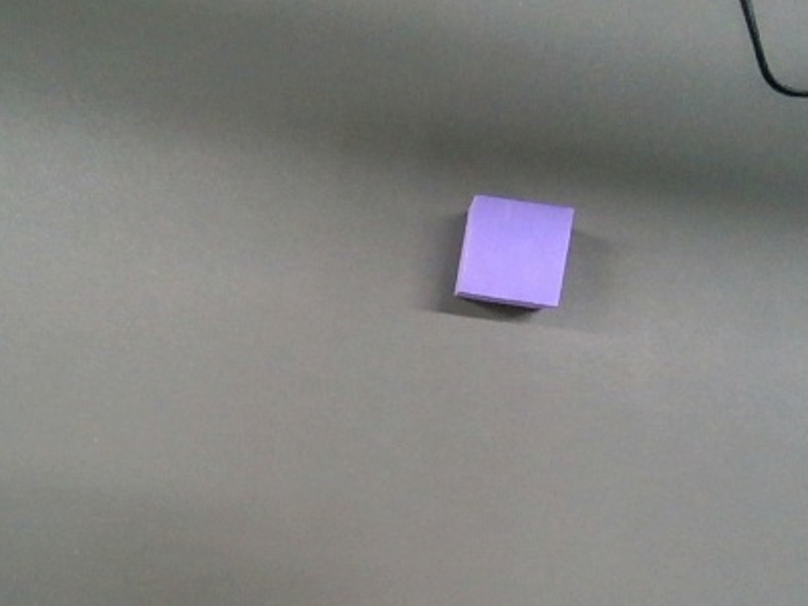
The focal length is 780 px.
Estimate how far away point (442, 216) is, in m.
0.535
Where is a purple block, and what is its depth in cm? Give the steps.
Pixel: (514, 238)
Endpoints: (464, 244), (566, 260)
Size in the image = √((566 - 464)² + (260 - 244)²) = 103 px
True size ≈ 6.2 cm
Depth = focal length · true size / size in the image = 780 · 6.2 / 103 = 47.0 cm
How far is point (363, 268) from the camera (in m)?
0.542
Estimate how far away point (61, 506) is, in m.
0.572
